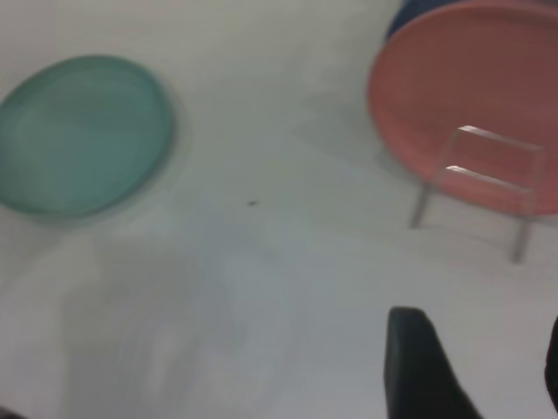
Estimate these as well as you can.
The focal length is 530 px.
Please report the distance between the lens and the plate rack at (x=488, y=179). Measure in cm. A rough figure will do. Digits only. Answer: 45
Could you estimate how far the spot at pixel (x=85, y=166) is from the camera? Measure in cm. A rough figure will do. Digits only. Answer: 55
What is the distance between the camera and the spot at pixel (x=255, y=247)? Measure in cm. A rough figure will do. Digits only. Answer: 48
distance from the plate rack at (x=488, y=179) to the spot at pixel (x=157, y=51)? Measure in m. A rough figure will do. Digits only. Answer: 0.39
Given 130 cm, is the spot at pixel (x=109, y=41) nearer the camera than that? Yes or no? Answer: yes
